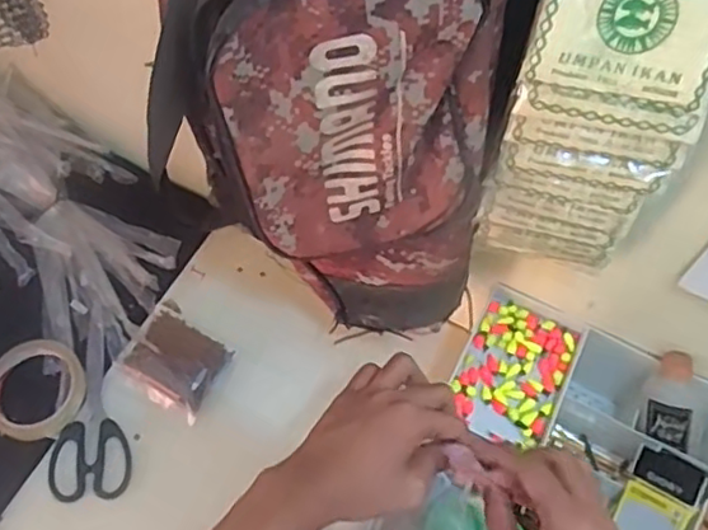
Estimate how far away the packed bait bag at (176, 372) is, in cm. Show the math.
Endpoints: (135, 337), (209, 389)
True size ≈ 9.0 cm
Size in the image = √((209 - 135)² + (389 - 337)²) = 90 px
Focal length ≈ 730 px
Depth = focal length × true size / size in the image = 730 × 9.0 / 90 = 73.0 cm
